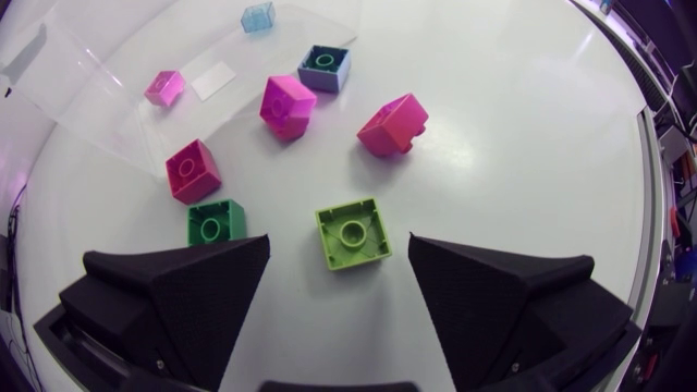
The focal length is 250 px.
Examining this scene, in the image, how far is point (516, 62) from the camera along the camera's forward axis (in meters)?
0.196

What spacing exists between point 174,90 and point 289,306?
0.210 metres

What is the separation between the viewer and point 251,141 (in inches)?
6.75

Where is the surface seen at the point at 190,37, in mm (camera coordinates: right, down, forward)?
(-204, -192, 254)

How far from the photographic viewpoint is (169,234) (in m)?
0.146

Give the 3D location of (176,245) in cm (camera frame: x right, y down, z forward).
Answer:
(-11.4, 4.8, 14.3)

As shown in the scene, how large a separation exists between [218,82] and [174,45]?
0.518 ft

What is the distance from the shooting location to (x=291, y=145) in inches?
6.58

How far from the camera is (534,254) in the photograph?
0.122 metres

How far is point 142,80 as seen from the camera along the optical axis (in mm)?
229

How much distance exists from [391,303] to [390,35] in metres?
0.232

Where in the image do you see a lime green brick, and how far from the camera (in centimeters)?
(353,231), 12.3 centimeters

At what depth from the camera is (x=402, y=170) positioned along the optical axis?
0.505ft

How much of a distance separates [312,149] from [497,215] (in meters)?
0.132

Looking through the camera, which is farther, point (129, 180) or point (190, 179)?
point (129, 180)

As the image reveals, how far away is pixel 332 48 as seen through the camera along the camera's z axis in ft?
0.572

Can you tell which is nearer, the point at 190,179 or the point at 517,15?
the point at 190,179

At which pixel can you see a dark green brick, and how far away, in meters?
(214, 222), 0.128 meters
